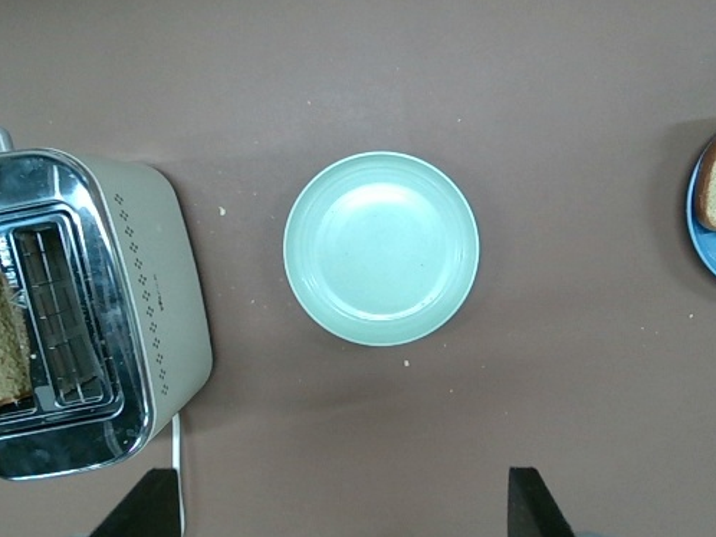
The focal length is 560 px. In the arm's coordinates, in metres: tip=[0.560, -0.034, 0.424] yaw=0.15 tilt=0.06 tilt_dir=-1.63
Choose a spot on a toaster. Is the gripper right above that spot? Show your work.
Toaster: pixel (84, 233)
Where the gripper would land: (376, 270)
Error right in the picture ≈ -0.209 m
Error up in the picture ≈ 0.059 m
Picture right, in the arm's axes = (cos(yaw), sin(yaw)) = (cos(0.15), sin(0.15)) = (0.989, 0.149)
Picture up, in the arm's axes = (-sin(yaw), cos(yaw)) = (-0.149, 0.989)
Move = error right × picture right + error up × picture up = -0.209 × (0.989, 0.149) + 0.059 × (-0.149, 0.989) = (-0.215, 0.027) m
Target = tip + move = (0.560, -0.034) + (-0.215, 0.027) = (0.345, -0.007) m
Length of the move = √((-0.215)² + 0.027²) = 0.217 m
Lined up (within 0.02 m)? 0.217 ≥ 0.02, so no
